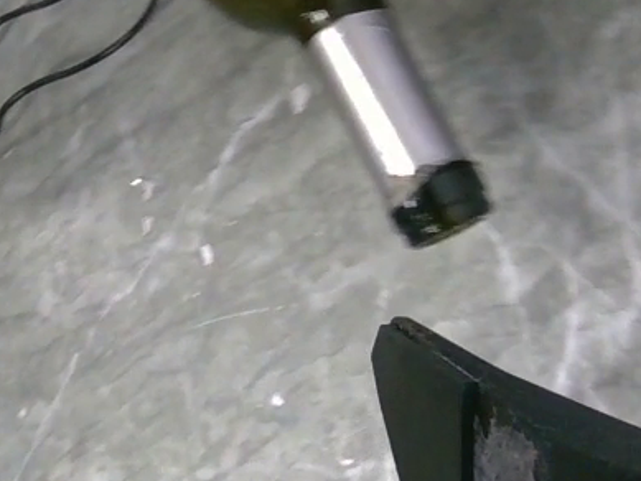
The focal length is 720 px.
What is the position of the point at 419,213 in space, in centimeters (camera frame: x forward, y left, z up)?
(21.1, -2.7, 0.8)

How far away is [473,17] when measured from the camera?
0.887 ft

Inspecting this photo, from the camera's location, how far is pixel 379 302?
0.929ft

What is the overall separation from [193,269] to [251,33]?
0.10 m

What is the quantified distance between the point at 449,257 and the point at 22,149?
203 mm

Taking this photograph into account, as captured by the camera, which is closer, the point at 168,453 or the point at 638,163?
the point at 638,163

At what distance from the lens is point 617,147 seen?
0.26m

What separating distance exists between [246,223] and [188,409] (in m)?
0.09

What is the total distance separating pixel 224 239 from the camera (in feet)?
0.98

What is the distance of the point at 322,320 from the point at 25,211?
0.15m

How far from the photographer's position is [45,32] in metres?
0.32

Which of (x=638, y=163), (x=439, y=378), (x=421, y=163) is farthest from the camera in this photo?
(x=638, y=163)

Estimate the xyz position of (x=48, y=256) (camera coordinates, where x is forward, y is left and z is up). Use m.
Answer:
(0.325, 0.129, -0.008)

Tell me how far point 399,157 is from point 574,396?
11.4 cm

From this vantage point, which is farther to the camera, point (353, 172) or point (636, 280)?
point (353, 172)

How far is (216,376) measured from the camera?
30.3 centimetres

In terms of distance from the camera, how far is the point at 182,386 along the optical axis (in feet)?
1.01

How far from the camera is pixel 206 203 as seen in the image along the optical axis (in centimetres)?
30.1

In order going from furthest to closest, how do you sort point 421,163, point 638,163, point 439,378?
point 638,163, point 421,163, point 439,378

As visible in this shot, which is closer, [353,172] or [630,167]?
[630,167]

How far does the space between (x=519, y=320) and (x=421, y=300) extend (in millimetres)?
35

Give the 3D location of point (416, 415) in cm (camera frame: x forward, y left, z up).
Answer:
(12.8, -1.6, -3.0)

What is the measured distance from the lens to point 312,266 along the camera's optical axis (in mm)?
290
